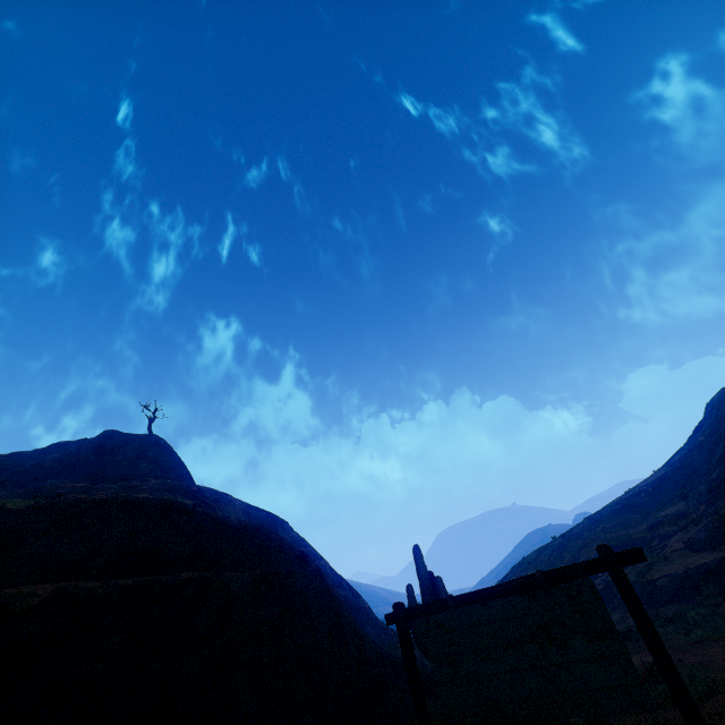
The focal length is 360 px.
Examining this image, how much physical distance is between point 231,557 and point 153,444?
25752mm

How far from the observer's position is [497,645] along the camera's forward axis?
443 cm

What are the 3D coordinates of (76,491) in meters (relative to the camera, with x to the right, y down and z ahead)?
(-13.94, 6.27, 17.67)

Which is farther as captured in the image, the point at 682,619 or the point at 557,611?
the point at 682,619

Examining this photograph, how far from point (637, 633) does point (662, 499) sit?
2587 cm

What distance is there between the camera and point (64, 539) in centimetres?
906

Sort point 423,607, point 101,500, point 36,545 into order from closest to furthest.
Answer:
point 423,607, point 36,545, point 101,500

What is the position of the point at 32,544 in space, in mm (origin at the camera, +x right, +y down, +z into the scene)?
(-7921, 4361, 8695)

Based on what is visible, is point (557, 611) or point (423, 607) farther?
point (423, 607)

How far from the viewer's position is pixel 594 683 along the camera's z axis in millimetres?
3783

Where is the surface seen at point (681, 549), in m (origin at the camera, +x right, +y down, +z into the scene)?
(17.10, 10.05, 19.44)

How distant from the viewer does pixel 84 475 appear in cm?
2616

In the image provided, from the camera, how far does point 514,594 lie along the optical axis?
451cm

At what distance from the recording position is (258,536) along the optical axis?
1184cm

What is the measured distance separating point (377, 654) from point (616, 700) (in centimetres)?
917

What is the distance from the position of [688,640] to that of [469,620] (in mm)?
11160

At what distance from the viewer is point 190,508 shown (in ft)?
41.2

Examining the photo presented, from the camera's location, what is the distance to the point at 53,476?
25.3m

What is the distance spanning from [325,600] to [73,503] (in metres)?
7.77

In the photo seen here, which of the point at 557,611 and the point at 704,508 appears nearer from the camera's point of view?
the point at 557,611

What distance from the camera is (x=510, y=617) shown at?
445cm

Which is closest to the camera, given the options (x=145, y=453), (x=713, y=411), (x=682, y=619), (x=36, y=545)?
(x=36, y=545)

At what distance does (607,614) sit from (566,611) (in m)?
0.40
